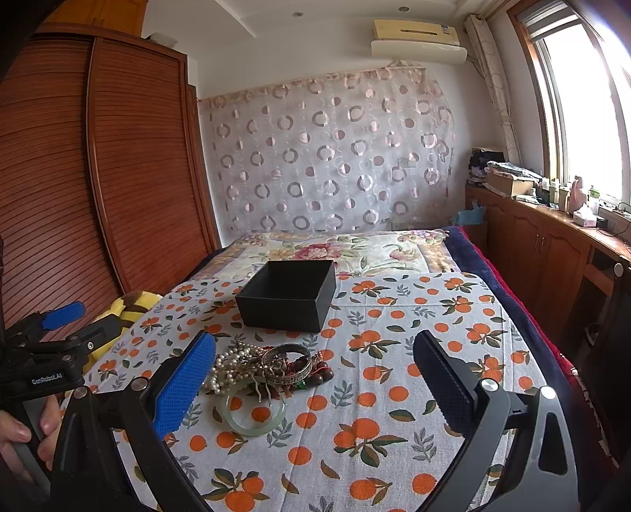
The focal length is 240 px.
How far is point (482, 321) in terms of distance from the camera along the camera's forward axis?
28.9 cm

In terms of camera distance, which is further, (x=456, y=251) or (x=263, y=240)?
(x=263, y=240)

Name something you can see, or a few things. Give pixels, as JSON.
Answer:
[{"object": "pale green jade bangle", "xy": [254, 412]}, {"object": "silver bangle", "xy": [287, 364]}]

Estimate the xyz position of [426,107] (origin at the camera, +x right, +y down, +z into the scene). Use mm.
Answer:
(994, -1396, 1640)

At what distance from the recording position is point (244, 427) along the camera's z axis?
0.205 metres

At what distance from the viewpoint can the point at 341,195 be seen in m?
2.138

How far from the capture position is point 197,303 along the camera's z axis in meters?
0.453

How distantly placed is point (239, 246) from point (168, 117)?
926 mm

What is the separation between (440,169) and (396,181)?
44.3cm

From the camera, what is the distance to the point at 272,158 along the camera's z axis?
207.7 cm

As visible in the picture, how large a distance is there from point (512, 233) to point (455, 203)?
0.811 metres

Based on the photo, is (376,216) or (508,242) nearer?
(508,242)

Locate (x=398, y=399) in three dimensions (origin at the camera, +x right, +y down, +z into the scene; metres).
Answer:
(0.089, 0.141, 0.215)

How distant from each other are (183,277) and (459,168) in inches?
92.75

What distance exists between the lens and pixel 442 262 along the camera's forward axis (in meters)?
1.046

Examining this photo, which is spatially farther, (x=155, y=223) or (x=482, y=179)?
(x=482, y=179)

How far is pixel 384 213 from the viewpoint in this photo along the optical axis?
214.2cm

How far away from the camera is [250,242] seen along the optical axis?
152.8 centimetres
